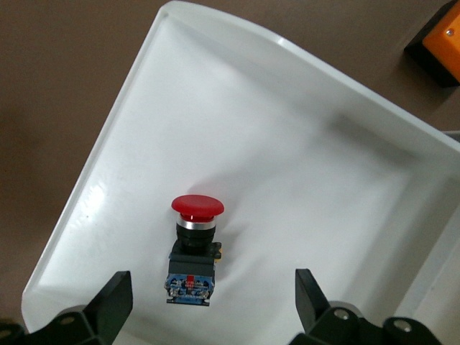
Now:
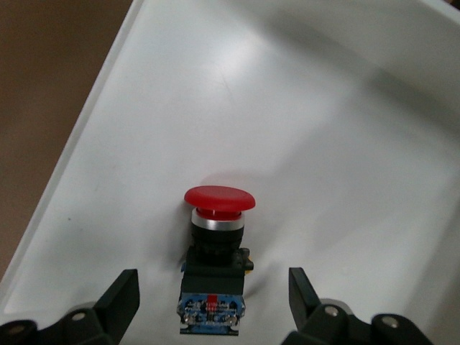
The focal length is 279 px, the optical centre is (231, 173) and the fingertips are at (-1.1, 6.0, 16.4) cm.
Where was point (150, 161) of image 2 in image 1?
[148, 174]
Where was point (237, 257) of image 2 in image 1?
[211, 249]
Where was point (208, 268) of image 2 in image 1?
[187, 256]
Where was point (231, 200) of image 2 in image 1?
[205, 208]
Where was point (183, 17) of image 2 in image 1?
[174, 66]
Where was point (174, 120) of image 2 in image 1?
[166, 144]
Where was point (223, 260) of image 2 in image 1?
[199, 251]
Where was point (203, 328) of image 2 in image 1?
[183, 299]
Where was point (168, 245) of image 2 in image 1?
[160, 237]
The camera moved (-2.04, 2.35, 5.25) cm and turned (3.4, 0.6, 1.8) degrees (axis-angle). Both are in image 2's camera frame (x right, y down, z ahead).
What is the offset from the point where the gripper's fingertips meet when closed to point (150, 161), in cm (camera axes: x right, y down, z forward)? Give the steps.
Match in image 1: (148, 174)
Lens distortion: small
Without the rotation = (148, 174) rotated by (-3.4, -0.6, -1.8) degrees = (145, 193)
Disparity in y = 193 - 161 = 32 px
Pixels from centre = 193 - 173 = 20 px
Depth = (focal length * move down - pixels from centre * move ahead) / disparity = (279 * 2.35 - 20 * 5.25) / 32 = (655.65 - 105) / 32 = 550.65 / 32 = 17.2 cm
Right of the camera = (x - centre x) * depth / focal length = (150 - 231) * 17.2 / 279 = -5.0 cm
Down from the camera = (y - centre y) * depth / focal length = (161 - 173) * 17.2 / 279 = -0.7 cm
Offset = (right, down, depth) - fingertips = (-5.0, -0.7, 17.2) - (-1.1, 6.0, 16.4) = (-3.9, -6.7, 0.8) cm
Is that point where the fingertips would close? no
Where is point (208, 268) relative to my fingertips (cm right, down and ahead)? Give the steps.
Match in image 1: (187, 256)
Lens distortion: small
Without the rotation = (187, 256) rotated by (-3.4, -0.6, -1.8) degrees = (186, 276)
Disparity in x = 186 - 208 = -22 px
Pixels from centre = 186 - 231 = -45 px
Depth = (focal length * move right - pixels from centre * move ahead) / disparity = (279 * (-2.04) - (-45) * 5.25) / (-22) = (-569.16 - (-236.25)) / (-22) = -332.91 / (-22) = 15.1 cm
Right of the camera = (x - centre x) * depth / focal length = (208 - 231) * 15.1 / 279 = -1.2 cm
Down from the camera = (y - centre y) * depth / focal length = (268 - 173) * 15.1 / 279 = 5.1 cm
Offset = (right, down, depth) - fingertips = (-1.2, 5.1, 15.1) - (-1.1, 6.0, 16.4) = (-0.1, -0.9, -1.3) cm
Is that point where the fingertips would close? yes
